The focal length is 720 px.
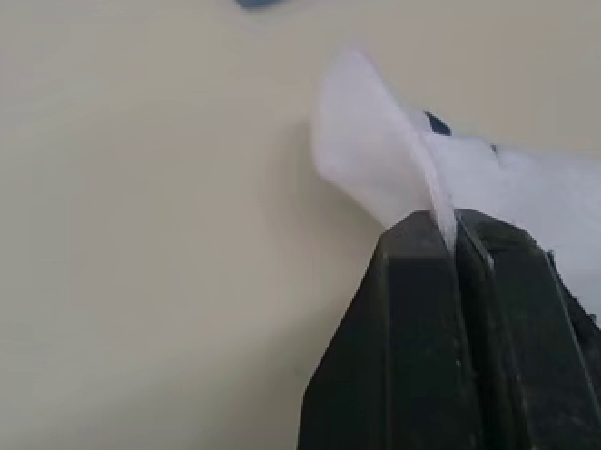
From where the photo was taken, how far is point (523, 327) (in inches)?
2.62

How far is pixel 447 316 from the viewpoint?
0.069 meters

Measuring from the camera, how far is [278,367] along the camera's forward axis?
123 mm

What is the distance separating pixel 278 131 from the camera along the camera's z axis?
0.152 m

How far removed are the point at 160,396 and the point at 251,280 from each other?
25 millimetres

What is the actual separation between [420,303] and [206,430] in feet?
0.189

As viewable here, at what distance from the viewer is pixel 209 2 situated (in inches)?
6.83

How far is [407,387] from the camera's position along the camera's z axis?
0.062 m

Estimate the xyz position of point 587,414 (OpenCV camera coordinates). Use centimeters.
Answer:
(2.4, 1.6, 6.0)

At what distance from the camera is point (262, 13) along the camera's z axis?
0.570 feet

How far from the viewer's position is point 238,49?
16.5cm

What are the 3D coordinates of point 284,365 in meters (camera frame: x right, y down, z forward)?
(-0.002, 0.023, 0.123)

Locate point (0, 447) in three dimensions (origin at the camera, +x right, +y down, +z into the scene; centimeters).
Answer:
(-4.3, 3.2, 11.2)

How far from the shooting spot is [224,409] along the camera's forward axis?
118 millimetres

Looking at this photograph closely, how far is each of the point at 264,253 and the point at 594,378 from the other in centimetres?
7.8
